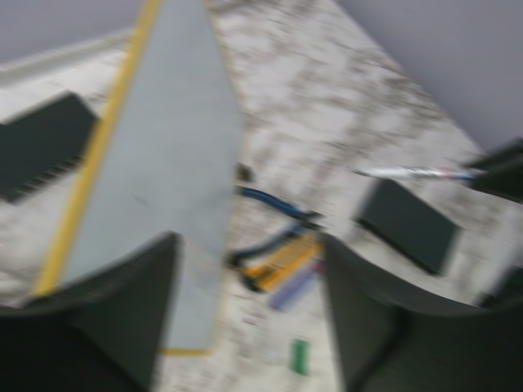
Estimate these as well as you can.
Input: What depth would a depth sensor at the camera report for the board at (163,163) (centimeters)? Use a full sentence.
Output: From the viewpoint of this photo, the board at (163,163) is 27.0 centimetres away.
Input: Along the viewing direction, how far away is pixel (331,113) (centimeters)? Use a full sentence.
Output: From where the picture was taken, pixel (331,113) is about 61.2 centimetres away.
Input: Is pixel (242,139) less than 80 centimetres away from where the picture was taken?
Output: Yes
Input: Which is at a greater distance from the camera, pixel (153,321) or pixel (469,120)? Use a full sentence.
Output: Between pixel (153,321) and pixel (469,120), the object deeper in the scene is pixel (469,120).
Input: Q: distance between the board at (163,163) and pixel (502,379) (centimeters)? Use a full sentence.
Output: The Euclidean distance from the board at (163,163) to pixel (502,379) measures 26.0 centimetres.
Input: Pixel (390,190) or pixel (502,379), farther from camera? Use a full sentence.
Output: Ranking pixel (390,190) and pixel (502,379) by depth, the farther comes out as pixel (390,190).
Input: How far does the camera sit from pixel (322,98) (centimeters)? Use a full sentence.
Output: Pixel (322,98) sits 62.2 centimetres from the camera.
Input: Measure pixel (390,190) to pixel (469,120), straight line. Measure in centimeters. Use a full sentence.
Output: The 3D distance between pixel (390,190) and pixel (469,120) comes to 31.3 centimetres.
